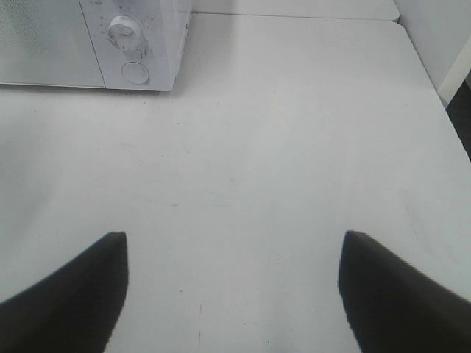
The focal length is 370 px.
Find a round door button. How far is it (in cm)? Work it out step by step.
Position in the image: (135, 73)
Opposite edges: (122, 73), (149, 73)
Apparent size = 149 − 122 = 27 px
True size ≈ 3.5 cm
Depth = focal length × true size / apparent size = 370 × 3.5 / 27 = 48.0 cm
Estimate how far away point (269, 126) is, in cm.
49.9
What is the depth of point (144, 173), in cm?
44.3
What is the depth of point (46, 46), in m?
0.468
